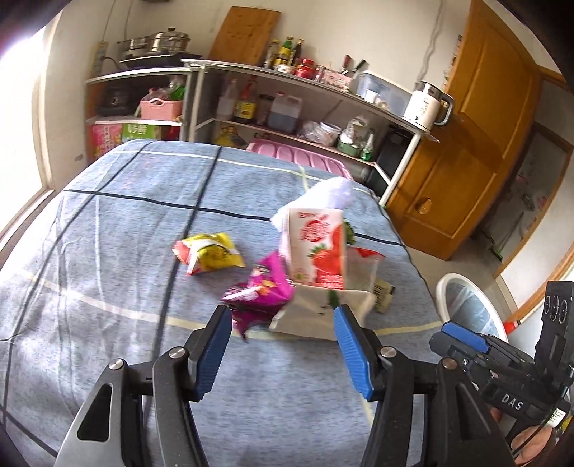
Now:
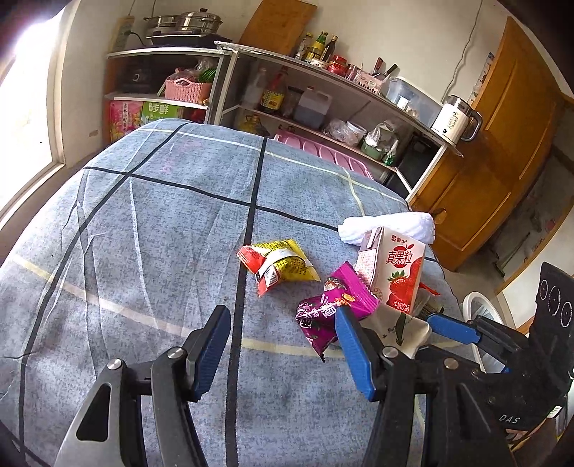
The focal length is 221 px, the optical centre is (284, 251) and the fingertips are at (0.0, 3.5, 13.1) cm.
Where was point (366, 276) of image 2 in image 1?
[285, 259]
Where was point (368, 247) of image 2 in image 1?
[284, 230]
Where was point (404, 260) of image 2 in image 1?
[320, 233]
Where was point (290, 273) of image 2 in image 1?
[213, 261]
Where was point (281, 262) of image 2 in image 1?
[202, 250]
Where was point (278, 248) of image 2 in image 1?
[200, 239]
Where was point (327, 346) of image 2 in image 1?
[249, 328]
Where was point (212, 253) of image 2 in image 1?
[153, 249]
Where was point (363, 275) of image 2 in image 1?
[284, 258]
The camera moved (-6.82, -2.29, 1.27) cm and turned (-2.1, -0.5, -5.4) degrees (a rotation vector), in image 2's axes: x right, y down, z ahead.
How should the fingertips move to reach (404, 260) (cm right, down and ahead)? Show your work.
Match in image 1: (320, 233)
Lens distortion: too large to triangulate
Estimated depth ~ 16.3 cm
Right of the camera ~ 9.9 cm
Down from the camera ~ 0.8 cm
Offset = (right, down, depth) - fingertips = (9.9, 0.8, 16.3) - (0.0, 3.5, 13.1) = (9.9, -2.7, 3.2) cm
If I closed now, would that point be between the fingertips? no
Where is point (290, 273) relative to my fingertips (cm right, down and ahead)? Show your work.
Match in image 1: (213, 261)
Lens distortion: small
With the camera's turn undone = (213, 261) rotated by (2.1, 0.5, 5.4) degrees = (215, 246)
Disparity in x = 215 - 290 = -75 px
Pixels from centre = 215 - 284 = -69 px
Depth = (focal length * move right - pixels from centre * move ahead) / disparity = (221 * (-6.82) - (-69) * 1.27) / (-75) = (-1507.22 - (-87.63)) / (-75) = -1419.59 / (-75) = 18.9 cm
Right of the camera = (x - centre x) * depth / focal length = (290 - 284) * 18.9 / 221 = 0.5 cm
Down from the camera = (y - centre y) * depth / focal length = (273 - 251) * 18.9 / 221 = 1.9 cm
Offset = (right, down, depth) - fingertips = (0.5, 1.9, 18.9) - (0.0, 3.5, 13.1) = (0.5, -1.6, 5.8) cm
If I closed now, would that point be between the fingertips? no
